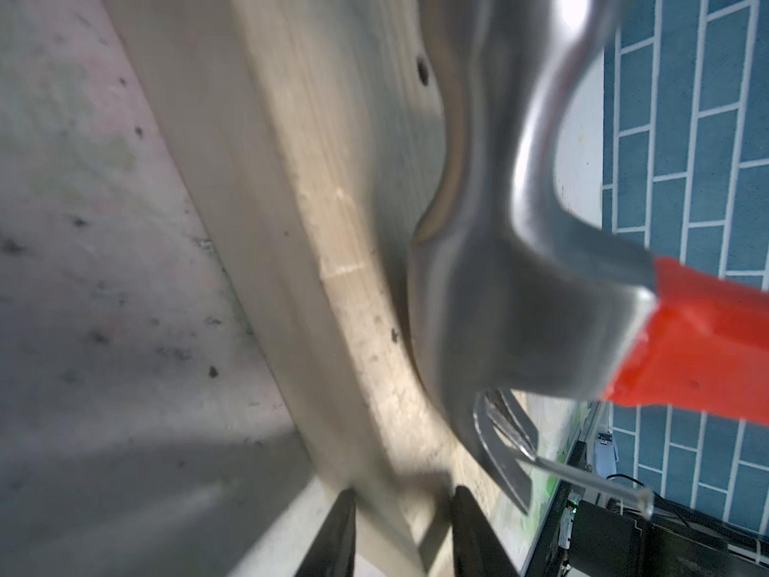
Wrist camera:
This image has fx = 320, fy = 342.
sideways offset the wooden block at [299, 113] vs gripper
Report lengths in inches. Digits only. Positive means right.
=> -0.7
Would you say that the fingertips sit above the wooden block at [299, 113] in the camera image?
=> no
